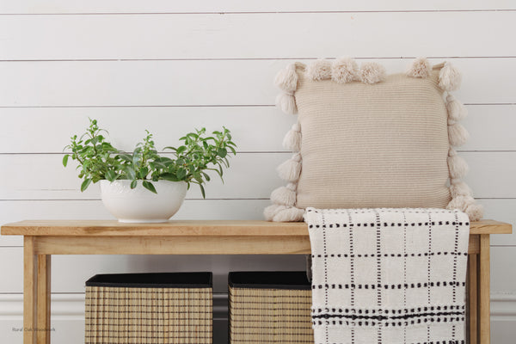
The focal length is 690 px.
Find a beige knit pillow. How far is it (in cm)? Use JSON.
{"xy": [371, 139], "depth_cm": 192.3}
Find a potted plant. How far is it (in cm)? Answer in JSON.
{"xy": [149, 170], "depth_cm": 186.7}
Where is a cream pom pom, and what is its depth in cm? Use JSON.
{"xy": [467, 206], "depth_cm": 191.4}
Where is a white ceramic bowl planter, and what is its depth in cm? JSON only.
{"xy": [143, 200], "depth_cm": 186.5}
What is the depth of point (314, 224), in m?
1.78
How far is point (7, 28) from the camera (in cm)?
216.2
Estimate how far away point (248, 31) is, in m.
2.17
